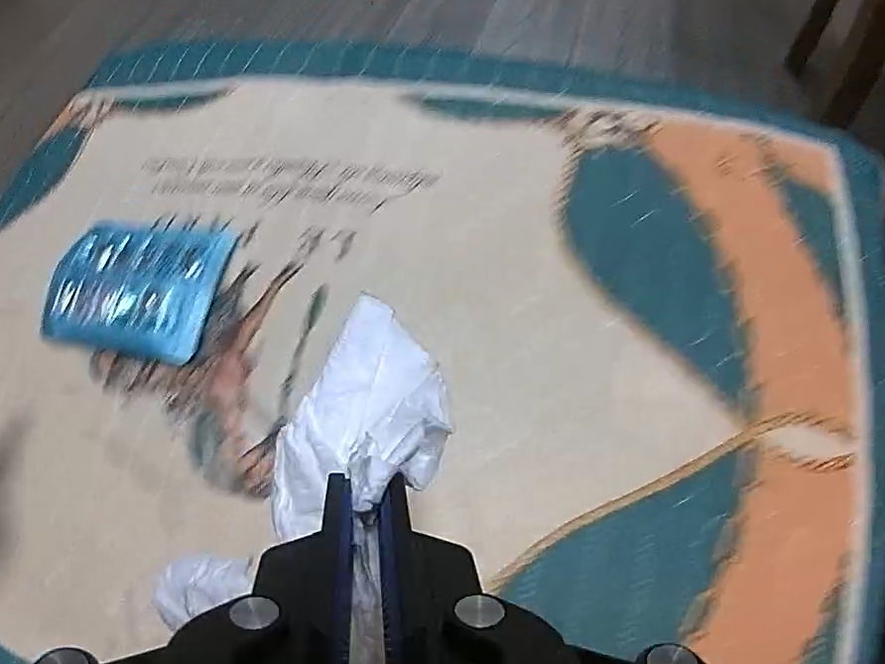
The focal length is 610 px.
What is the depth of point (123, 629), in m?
0.209
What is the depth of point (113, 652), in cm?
20.5
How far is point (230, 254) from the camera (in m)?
0.284
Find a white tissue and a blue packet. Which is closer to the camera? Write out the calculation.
White tissue: pixel (370, 422), depth ≈ 13.5 cm
Blue packet: pixel (133, 288), depth ≈ 27.6 cm
Depths: 13.5 < 27.6
Closer: white tissue
